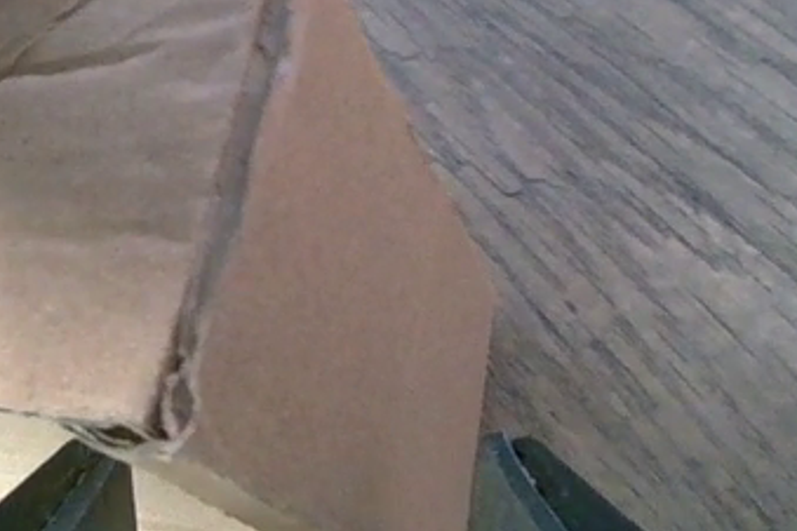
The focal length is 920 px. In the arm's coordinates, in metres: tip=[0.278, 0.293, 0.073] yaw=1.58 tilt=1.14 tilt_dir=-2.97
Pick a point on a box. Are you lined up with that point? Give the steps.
Box: at (128, 200)
Spot straight below the gripper: (302, 490)
Gap right in the picture ≈ -0.004 m
Gap up in the picture ≈ 0.015 m
Picture right, in the arm's axes = (cos(yaw), sin(yaw)) = (cos(1.58), sin(1.58)) = (-0.009, 1.000)
Picture up, in the arm's axes = (-sin(yaw), cos(yaw)) = (-1.000, -0.009)
Move = gap right · picture right + gap up · picture up = -0.004 · (-0.009, 1.000) + 0.015 · (-1.000, -0.009) = (-0.015, -0.004) m
Goal = tip + move = (0.278, 0.293) + (-0.015, -0.004) = (0.263, 0.289) m
Distance to move = √((-0.015)² + (-0.004)²) = 0.016 m
Lined up (within 0.02 m)? 0.016 < 0.02, so yes
